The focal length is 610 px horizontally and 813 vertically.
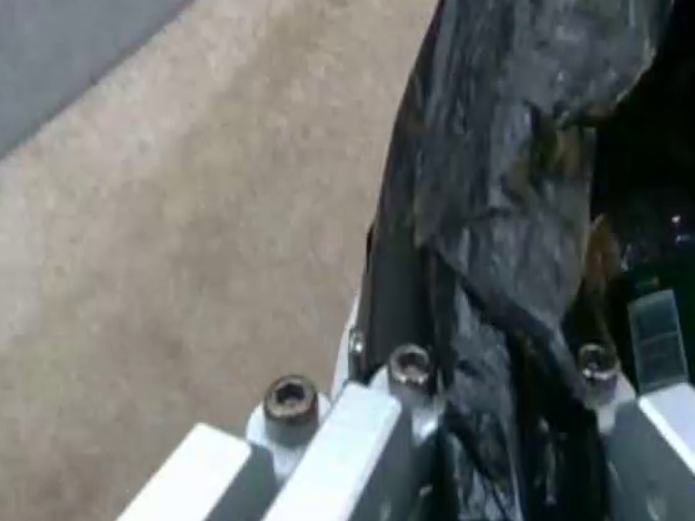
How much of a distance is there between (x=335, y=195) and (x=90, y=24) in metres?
0.22

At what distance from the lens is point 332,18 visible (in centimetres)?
60.4

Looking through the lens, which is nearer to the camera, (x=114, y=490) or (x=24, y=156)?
(x=114, y=490)

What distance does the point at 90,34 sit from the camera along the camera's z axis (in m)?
0.51

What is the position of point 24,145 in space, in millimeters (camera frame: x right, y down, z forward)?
(-259, -71, 515)

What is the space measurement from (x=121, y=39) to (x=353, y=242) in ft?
0.80

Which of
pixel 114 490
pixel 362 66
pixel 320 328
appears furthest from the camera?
pixel 362 66

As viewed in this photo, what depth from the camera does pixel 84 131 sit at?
20.69 inches

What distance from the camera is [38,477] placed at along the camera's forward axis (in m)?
0.41

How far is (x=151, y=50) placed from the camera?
56.6 centimetres

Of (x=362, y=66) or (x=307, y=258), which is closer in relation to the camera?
(x=307, y=258)

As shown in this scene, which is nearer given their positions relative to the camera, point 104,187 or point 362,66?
point 104,187

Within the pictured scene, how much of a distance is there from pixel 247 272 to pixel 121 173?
0.12m

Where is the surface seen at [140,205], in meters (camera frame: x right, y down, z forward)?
(-0.162, -0.034, 0.501)

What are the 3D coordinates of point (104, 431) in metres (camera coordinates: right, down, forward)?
(-0.160, 0.085, 0.428)

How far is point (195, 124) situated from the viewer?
1.767 feet

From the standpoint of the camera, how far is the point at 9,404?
43.2cm

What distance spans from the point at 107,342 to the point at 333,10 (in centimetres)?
32.0

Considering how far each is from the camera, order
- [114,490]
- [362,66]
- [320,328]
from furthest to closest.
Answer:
1. [362,66]
2. [320,328]
3. [114,490]

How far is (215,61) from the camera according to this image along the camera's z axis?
1.864ft

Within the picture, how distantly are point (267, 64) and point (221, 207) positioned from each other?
12.8cm

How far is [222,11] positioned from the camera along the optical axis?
0.59 meters

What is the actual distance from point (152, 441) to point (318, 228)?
173 millimetres
